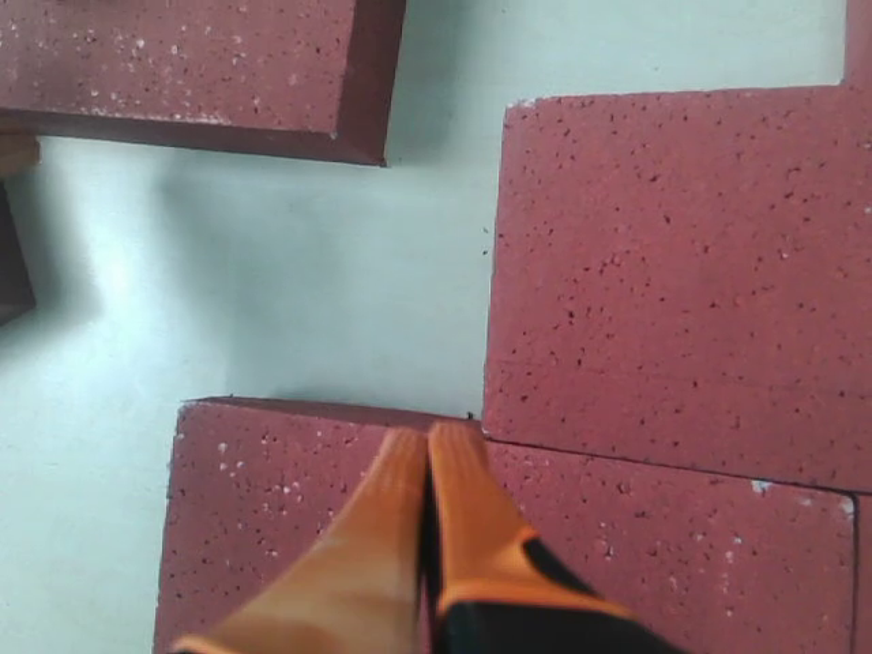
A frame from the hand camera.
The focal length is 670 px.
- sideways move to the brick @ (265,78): 6 centimeters left
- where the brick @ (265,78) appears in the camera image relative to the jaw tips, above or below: above
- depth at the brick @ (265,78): 25 centimeters
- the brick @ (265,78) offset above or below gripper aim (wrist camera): 6 centimeters up
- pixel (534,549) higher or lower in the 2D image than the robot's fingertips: lower
